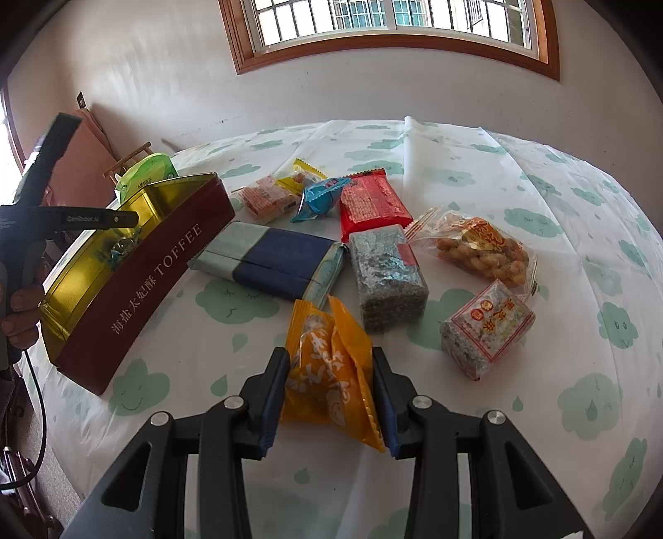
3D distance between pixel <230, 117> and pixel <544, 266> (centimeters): 151.3
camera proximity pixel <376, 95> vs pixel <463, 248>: pixel <463, 248>
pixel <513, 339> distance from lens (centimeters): 9.9
